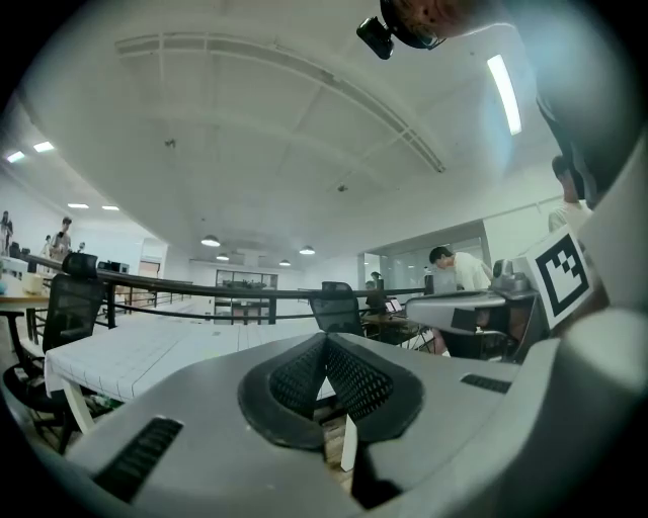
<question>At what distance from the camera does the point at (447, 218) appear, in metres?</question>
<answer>The picture puts the point at (447, 218) at a depth of 2.65 metres.</answer>
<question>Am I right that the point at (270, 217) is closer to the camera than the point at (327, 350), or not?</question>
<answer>no</answer>
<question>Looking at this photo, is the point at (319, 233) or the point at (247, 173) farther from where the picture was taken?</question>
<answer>Of the pair the point at (319, 233) and the point at (247, 173), the one farther out is the point at (319, 233).</answer>
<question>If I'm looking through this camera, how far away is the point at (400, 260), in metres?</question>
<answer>From where the picture was taken, the point at (400, 260) is about 5.27 metres away.</answer>
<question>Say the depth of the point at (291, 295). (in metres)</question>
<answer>In this image, the depth of the point at (291, 295) is roughly 1.31 metres.</answer>
